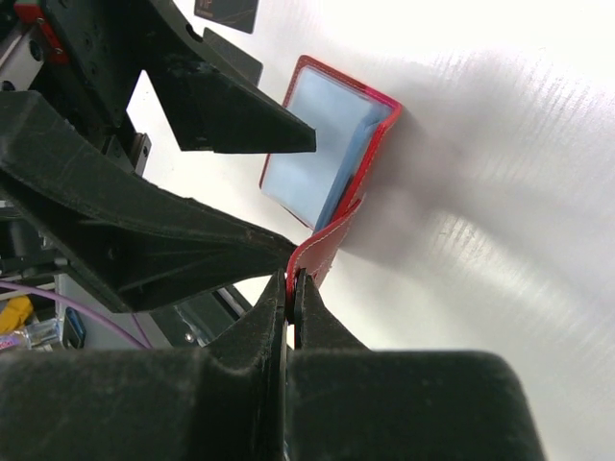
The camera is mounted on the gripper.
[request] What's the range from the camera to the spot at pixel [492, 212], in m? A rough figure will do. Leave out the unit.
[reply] 0.19
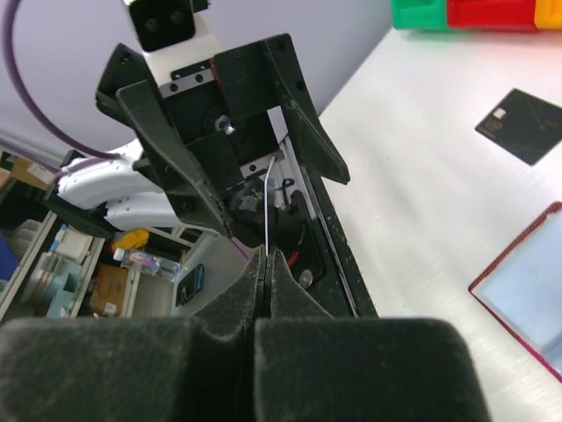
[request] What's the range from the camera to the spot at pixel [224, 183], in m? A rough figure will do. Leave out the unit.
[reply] 0.27
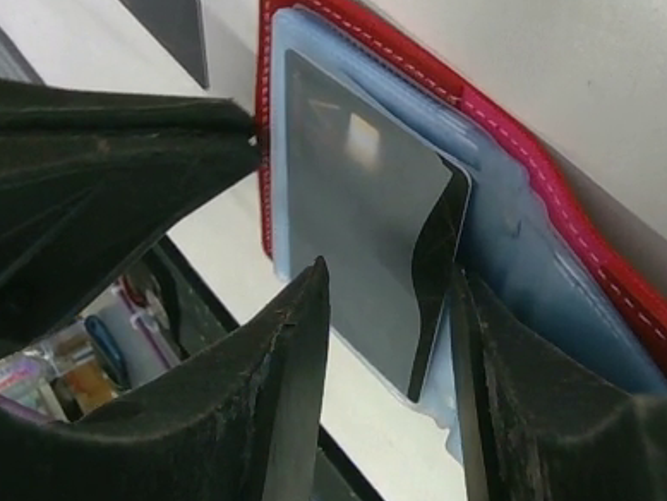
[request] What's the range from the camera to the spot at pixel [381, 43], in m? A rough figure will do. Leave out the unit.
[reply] 0.13
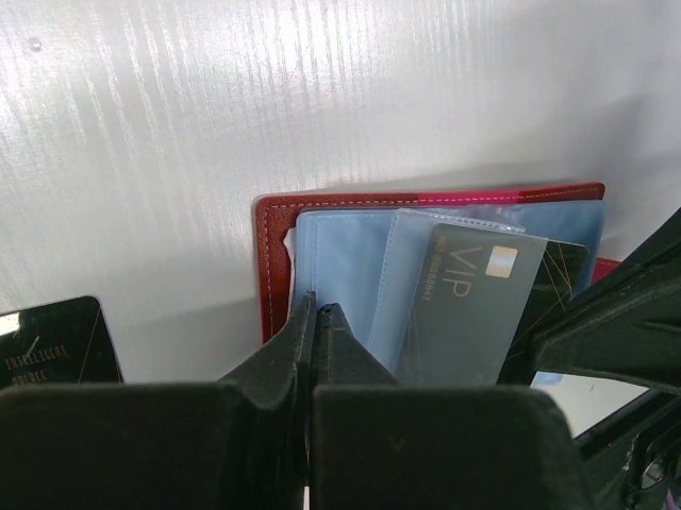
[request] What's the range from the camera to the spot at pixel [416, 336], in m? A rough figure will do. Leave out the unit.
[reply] 0.16
